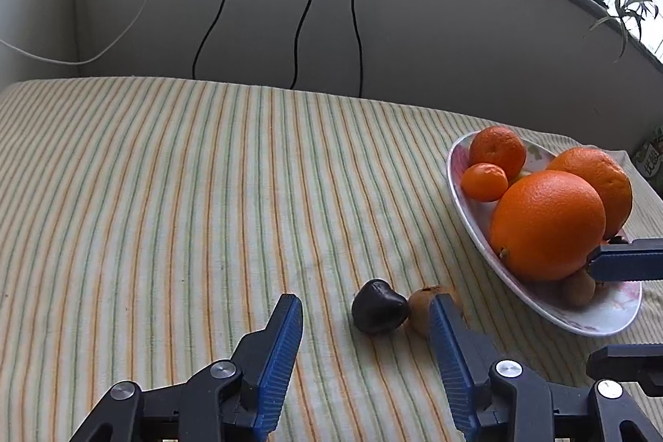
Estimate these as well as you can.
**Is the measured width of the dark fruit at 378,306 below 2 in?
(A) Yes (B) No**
(A)

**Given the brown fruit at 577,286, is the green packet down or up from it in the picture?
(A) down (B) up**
(B)

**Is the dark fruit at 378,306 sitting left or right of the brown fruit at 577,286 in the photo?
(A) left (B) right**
(A)

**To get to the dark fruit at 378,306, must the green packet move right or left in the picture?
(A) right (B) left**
(B)

